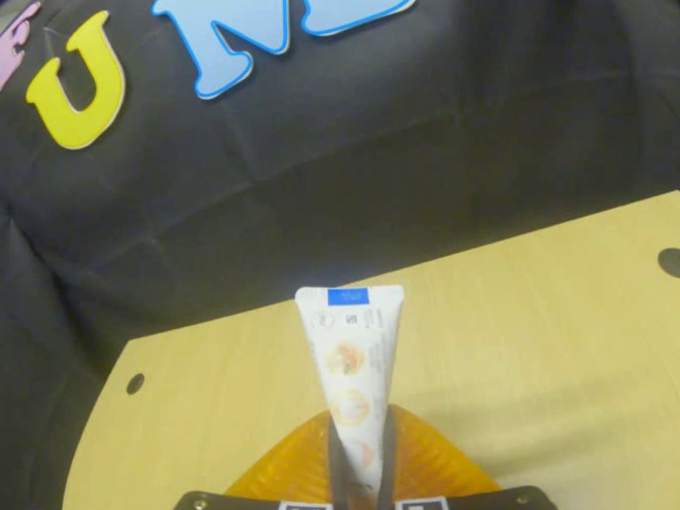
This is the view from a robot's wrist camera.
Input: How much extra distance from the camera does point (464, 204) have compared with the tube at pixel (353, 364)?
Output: Around 352 millimeters deeper.
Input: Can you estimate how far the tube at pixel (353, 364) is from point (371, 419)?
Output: approx 28 millimeters
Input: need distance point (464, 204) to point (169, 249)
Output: My estimate is 538 millimeters.
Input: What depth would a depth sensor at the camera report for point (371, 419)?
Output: About 113 millimeters.
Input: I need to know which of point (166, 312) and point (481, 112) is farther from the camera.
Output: Point (166, 312) is more distant.
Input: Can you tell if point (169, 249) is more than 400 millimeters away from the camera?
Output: Yes.
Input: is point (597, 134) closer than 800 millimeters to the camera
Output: Yes.
